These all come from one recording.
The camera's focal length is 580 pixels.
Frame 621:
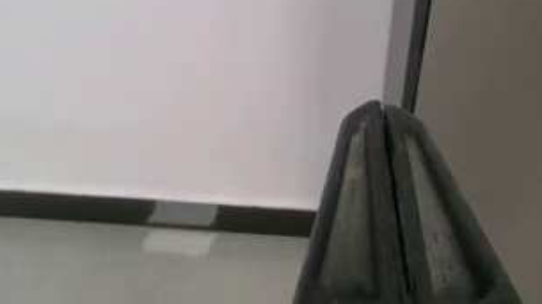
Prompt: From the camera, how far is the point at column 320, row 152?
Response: 707 mm

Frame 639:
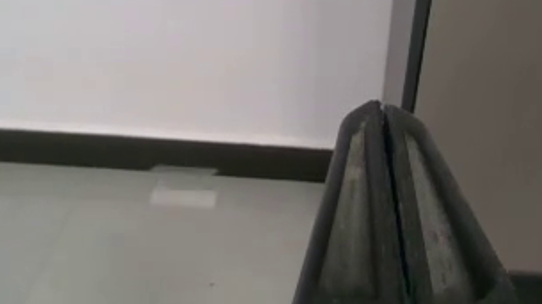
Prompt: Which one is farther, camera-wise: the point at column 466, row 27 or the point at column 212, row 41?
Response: the point at column 212, row 41

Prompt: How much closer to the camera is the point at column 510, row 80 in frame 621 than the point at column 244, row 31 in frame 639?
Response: 241 mm

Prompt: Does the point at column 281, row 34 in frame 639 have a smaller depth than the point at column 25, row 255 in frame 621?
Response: yes

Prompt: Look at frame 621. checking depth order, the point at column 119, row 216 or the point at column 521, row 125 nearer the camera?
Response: the point at column 521, row 125

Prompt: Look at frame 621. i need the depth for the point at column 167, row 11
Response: 591 mm

